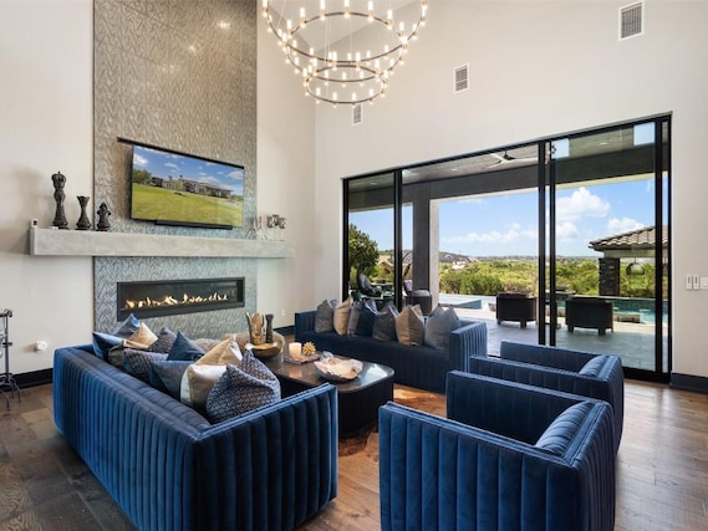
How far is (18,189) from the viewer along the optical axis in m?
4.08

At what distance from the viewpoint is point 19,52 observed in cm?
408

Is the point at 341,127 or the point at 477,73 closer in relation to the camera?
the point at 477,73

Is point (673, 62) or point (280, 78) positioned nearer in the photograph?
point (673, 62)

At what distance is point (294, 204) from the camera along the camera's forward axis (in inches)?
284

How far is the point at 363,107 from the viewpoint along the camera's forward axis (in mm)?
6712

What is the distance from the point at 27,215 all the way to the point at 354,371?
4032 mm

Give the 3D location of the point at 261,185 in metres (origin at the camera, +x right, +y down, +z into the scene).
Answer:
(-1.65, -1.43, 6.67)

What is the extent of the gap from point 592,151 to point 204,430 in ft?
17.1

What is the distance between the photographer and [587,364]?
2612mm

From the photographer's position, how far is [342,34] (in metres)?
7.01

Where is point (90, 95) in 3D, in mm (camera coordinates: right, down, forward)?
(-3275, -2116, 4607)

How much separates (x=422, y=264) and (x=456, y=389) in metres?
4.21

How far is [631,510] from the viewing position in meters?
2.12

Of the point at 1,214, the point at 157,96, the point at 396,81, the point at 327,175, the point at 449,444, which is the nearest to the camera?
the point at 449,444

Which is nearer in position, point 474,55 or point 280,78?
point 474,55

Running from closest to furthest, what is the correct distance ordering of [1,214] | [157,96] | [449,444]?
[449,444], [1,214], [157,96]

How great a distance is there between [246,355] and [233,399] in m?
0.31

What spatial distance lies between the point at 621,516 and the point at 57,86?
647 centimetres

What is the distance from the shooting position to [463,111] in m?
5.53

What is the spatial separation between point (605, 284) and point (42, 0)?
7.40 m

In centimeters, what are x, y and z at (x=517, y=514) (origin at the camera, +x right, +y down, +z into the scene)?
(56, 86, 129)

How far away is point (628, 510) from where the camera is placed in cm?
212
